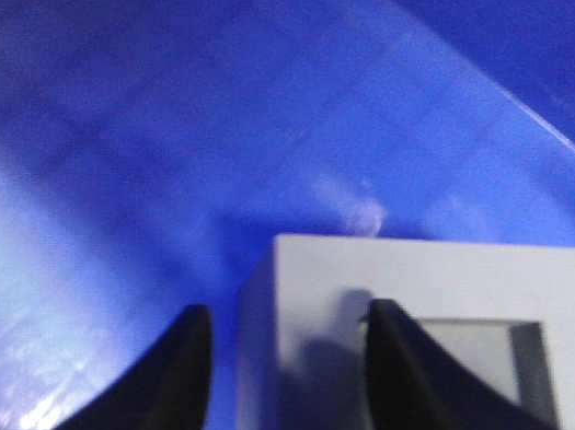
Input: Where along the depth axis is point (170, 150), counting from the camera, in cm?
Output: Along the camera's viewing axis, point (170, 150) is 22.5 centimeters out.
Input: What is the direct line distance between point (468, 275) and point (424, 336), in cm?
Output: A straight line from point (468, 275) to point (424, 336) would be 5.3 centimeters long.
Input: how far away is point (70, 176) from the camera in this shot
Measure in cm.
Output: The range from the camera to point (70, 176) is 21.4 centimeters.
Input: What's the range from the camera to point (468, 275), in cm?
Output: The distance between the lens and point (468, 275) is 15.0 centimeters.
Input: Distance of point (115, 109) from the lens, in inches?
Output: From the viewpoint of this photo, point (115, 109) is 8.9 inches away.
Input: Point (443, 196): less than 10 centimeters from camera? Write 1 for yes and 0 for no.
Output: 0
